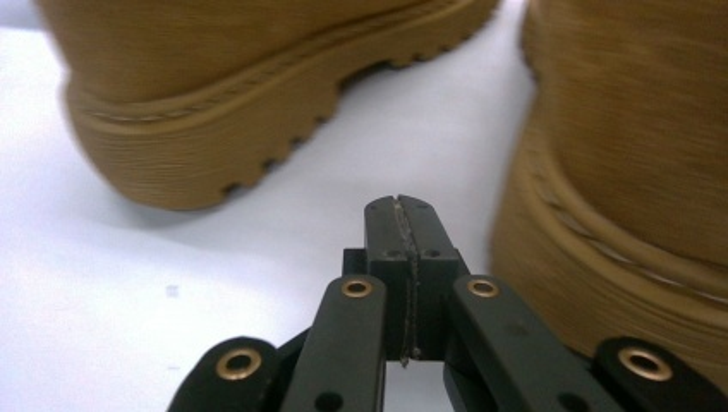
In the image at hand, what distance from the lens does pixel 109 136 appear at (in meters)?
0.128

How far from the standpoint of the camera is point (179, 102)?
0.127 meters

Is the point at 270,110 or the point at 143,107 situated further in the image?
the point at 270,110

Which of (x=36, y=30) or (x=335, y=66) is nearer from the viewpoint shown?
(x=335, y=66)

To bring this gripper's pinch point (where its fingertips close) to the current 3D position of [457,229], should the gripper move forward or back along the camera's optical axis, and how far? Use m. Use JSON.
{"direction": "forward", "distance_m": 0.033}

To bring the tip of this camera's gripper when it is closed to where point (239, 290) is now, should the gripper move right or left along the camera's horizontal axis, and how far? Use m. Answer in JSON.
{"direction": "left", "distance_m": 0.054}

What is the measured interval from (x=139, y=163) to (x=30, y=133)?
0.126 metres

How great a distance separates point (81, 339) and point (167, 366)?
0.036m

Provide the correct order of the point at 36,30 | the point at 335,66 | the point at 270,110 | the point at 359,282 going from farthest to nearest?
1. the point at 36,30
2. the point at 335,66
3. the point at 270,110
4. the point at 359,282

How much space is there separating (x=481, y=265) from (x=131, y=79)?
0.134 meters

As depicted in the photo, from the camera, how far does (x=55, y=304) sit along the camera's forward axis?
138 mm

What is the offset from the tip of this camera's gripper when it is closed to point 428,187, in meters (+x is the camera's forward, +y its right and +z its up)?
(0.047, 0.019, 0.014)

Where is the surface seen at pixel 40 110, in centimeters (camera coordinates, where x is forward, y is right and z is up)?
(21.5, -18.8, 5.5)

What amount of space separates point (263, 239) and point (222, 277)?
21 millimetres

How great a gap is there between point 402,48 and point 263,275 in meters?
0.136

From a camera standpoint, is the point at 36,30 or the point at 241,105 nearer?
the point at 241,105

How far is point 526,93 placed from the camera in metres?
0.193

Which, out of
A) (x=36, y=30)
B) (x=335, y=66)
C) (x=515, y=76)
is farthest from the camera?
(x=36, y=30)

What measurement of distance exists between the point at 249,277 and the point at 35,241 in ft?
0.325

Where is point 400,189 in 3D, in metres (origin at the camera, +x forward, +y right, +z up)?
(0.160, 0.016, 0.007)

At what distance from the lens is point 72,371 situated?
12.3 cm

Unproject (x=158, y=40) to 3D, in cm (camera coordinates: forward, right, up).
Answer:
(11.4, -6.3, 5.1)

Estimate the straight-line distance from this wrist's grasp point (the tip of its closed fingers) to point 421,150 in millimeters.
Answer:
71

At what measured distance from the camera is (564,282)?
0.329 feet

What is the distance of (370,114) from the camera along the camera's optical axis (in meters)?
0.191

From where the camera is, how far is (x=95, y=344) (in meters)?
0.128

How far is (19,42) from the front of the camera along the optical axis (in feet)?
0.883
